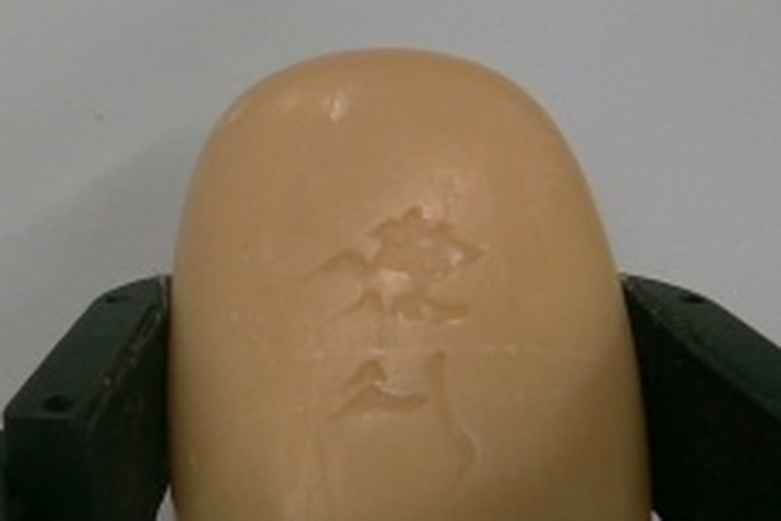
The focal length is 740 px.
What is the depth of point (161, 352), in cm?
8.8
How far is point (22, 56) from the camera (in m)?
0.170
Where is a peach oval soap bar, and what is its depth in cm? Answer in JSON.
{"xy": [410, 468], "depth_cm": 7.4}
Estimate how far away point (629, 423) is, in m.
0.082
